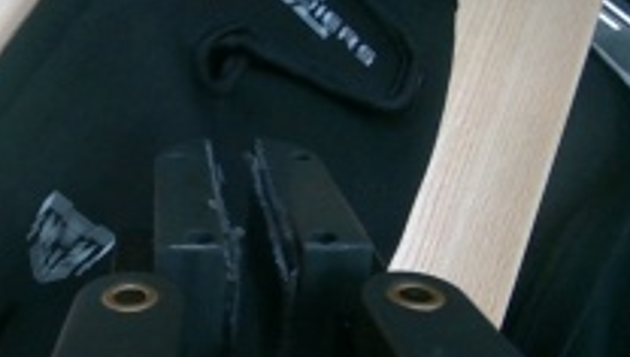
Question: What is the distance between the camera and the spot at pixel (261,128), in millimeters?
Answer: 150 mm

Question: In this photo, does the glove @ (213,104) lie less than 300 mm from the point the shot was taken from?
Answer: yes

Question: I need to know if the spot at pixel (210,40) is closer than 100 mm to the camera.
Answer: no

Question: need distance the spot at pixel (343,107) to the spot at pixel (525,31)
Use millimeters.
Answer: 94 mm

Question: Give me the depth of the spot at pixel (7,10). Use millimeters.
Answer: 152 mm

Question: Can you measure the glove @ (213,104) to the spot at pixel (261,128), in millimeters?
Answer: 13 mm

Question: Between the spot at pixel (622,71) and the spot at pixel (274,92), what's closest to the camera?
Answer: the spot at pixel (274,92)

